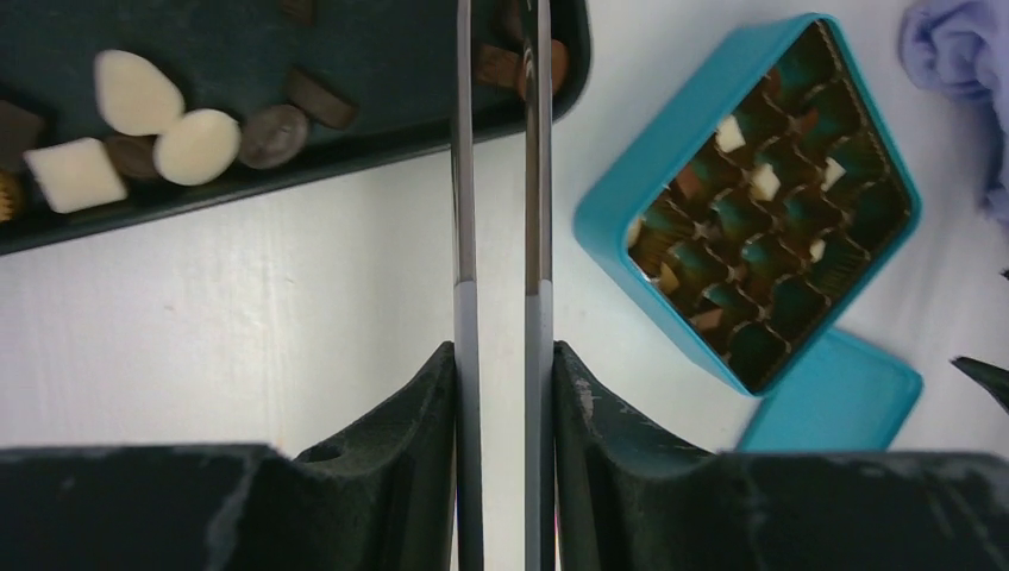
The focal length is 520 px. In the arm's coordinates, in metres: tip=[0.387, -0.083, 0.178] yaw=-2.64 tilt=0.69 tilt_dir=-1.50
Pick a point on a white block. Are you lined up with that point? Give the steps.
White block: at (71, 165)
Going straight down, the gripper lands at: (413, 248)
Offset right in the image ≈ -0.148 m
Offset up in the image ≈ 0.050 m
Image right, in the arm's axes = (cos(yaw), sin(yaw)) = (cos(-2.64), sin(-2.64)) = (-0.877, -0.481)
Image up, in the arm's axes = (-sin(yaw), cos(yaw)) = (0.481, -0.877)
Move = offset right × image right + offset up × image up = -0.148 × (-0.877, -0.481) + 0.050 × (0.481, -0.877) = (0.154, 0.027) m
Goal = tip + move = (0.387, -0.083) + (0.154, 0.027) = (0.541, -0.056) m
Distance to move = √(0.154² + 0.027²) = 0.156 m
Lined up (within 0.02 m)? 0.156 ≥ 0.02, so no
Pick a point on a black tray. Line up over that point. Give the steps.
Black tray: at (221, 44)
Going straight down, the gripper lands at: (413, 248)
Offset right in the image ≈ -0.085 m
Offset up in the image ≈ 0.105 m
Image right, in the arm's axes = (cos(yaw), sin(yaw)) = (cos(-2.64), sin(-2.64)) = (-0.877, -0.481)
Image up, in the arm's axes = (-sin(yaw), cos(yaw)) = (0.481, -0.877)
Move = offset right × image right + offset up × image up = -0.085 × (-0.877, -0.481) + 0.105 × (0.481, -0.877) = (0.125, -0.051) m
Goal = tip + move = (0.387, -0.083) + (0.125, -0.051) = (0.512, -0.134) m
Distance to move = √(0.125² + (-0.051)²) = 0.135 m
Lined up before moving (within 0.02 m)? 0.135 ≥ 0.02, so no
